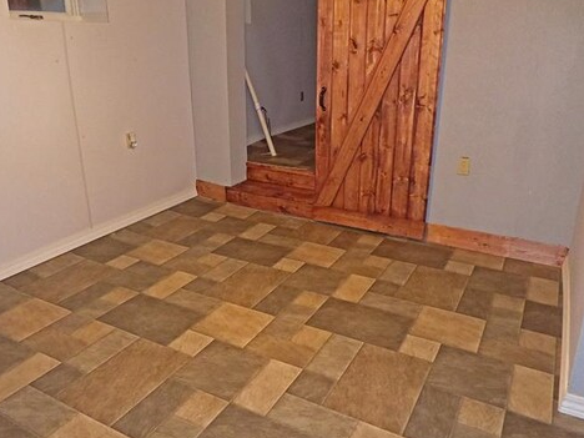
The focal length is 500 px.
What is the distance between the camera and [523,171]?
3.22 metres

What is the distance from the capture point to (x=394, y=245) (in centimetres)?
360

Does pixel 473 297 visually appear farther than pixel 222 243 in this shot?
No

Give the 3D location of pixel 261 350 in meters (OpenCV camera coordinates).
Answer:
(-0.15, 0.63, 2.44)

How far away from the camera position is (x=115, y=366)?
2.32 metres

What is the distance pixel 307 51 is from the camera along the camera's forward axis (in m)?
6.19

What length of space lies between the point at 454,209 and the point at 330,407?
1932 millimetres

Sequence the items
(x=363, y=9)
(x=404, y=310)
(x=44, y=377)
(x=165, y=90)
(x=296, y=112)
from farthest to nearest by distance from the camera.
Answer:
(x=296, y=112) > (x=165, y=90) > (x=363, y=9) > (x=404, y=310) > (x=44, y=377)

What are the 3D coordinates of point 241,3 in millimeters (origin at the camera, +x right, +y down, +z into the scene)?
(-415, -1772, 4084)

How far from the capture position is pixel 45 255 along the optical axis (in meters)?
3.34

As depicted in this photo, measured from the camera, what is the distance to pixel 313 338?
253 cm

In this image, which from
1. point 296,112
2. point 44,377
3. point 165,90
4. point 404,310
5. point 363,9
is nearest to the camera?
point 44,377

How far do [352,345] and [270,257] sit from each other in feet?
3.59

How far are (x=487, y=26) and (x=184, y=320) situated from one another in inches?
98.0

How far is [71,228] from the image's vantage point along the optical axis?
3.51 metres

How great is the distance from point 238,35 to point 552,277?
2.96 metres

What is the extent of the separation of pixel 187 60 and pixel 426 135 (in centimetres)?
209

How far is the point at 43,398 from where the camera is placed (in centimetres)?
211

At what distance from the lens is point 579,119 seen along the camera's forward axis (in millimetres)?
2975

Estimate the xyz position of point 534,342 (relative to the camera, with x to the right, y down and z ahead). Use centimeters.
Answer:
(119, 61, 250)

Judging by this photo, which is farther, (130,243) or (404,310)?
(130,243)

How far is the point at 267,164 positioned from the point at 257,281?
69.6 inches

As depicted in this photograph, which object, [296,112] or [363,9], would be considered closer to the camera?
[363,9]
